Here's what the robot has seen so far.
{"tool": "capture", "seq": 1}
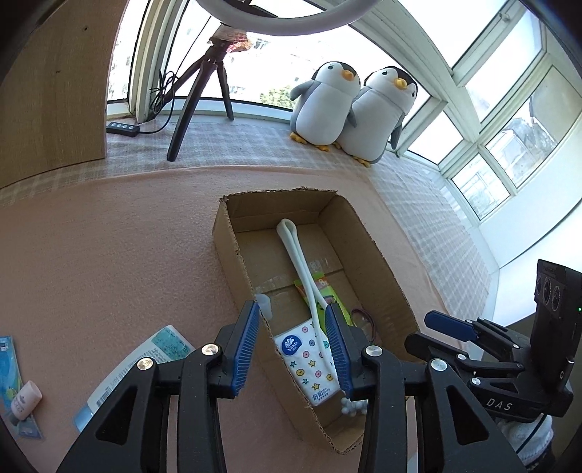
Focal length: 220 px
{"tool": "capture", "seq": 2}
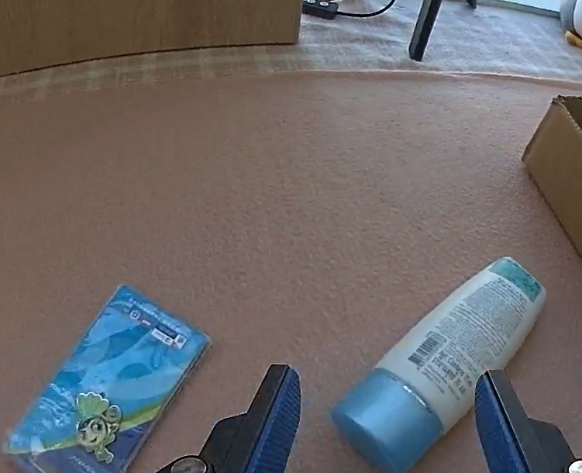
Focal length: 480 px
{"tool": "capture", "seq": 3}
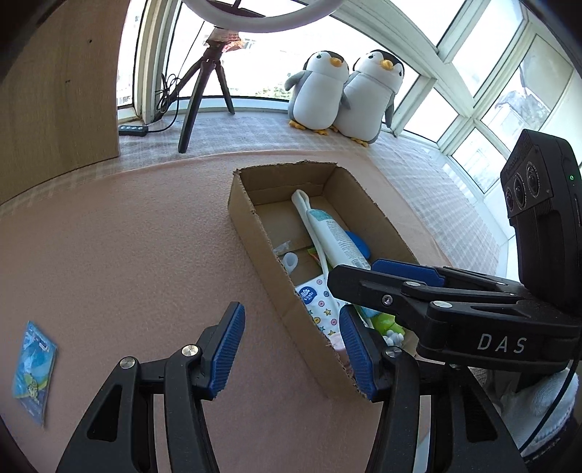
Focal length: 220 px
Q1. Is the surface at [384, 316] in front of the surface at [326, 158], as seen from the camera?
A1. yep

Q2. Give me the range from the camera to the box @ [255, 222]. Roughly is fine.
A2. 20 cm

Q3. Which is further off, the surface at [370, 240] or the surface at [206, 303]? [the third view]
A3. the surface at [370, 240]

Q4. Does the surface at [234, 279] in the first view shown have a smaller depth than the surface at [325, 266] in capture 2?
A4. yep

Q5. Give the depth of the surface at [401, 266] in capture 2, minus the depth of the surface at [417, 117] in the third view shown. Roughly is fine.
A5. -57 cm

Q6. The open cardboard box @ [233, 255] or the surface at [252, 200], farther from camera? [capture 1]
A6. the surface at [252, 200]

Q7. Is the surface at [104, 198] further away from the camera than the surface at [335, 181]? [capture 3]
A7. nope

